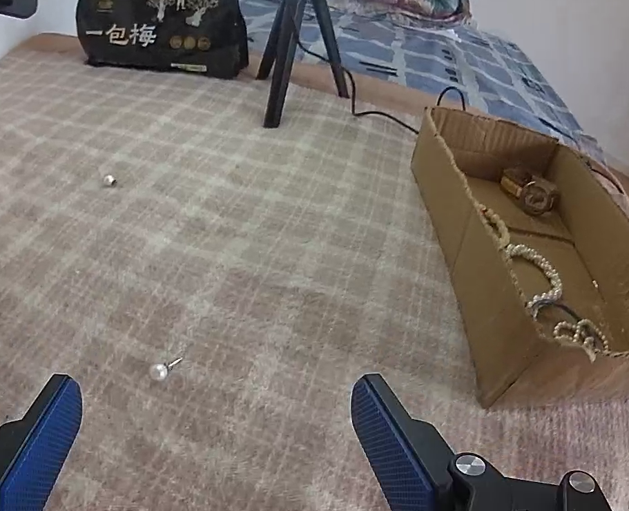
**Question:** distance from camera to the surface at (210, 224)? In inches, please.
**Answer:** ~11.2 in

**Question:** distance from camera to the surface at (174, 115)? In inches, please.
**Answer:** ~15.7 in

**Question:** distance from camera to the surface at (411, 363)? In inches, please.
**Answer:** ~9.0 in

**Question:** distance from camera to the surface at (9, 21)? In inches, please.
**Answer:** ~19.1 in

